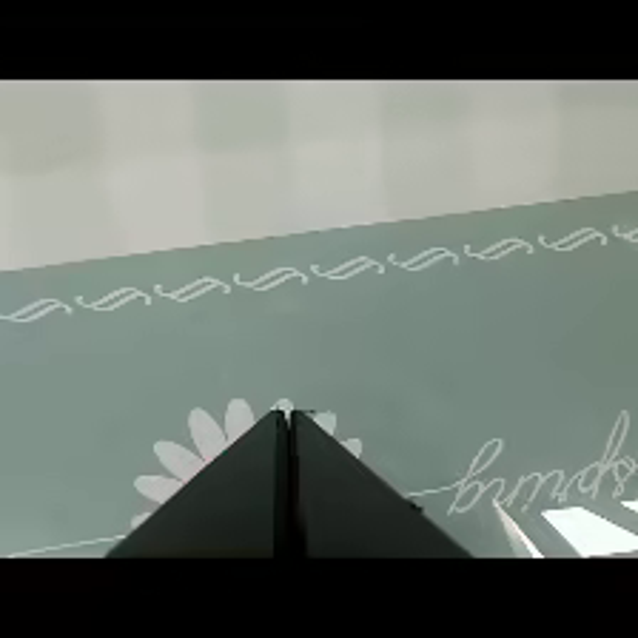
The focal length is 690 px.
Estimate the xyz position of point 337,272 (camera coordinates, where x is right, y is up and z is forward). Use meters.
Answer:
(0.018, 0.026, 0.310)

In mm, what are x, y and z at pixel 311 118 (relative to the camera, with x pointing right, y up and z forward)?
(6, 91, 295)

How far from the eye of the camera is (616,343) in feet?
1.080

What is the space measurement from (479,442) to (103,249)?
0.652ft

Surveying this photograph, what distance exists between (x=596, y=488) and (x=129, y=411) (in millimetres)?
234

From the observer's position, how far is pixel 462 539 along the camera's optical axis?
0.344 meters

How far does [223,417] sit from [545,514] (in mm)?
170

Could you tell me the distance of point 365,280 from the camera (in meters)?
0.312

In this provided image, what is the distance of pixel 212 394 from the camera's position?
31.7 centimetres

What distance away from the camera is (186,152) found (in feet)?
0.961

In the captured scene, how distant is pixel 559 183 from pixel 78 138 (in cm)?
21.3

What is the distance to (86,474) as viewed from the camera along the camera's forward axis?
0.320 m

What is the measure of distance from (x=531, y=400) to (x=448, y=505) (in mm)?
66

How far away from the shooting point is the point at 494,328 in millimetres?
322

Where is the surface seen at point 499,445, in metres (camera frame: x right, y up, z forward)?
(0.099, -0.057, 0.335)

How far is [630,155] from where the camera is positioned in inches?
12.23

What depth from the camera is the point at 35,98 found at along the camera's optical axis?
283 mm

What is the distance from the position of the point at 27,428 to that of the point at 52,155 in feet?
0.404
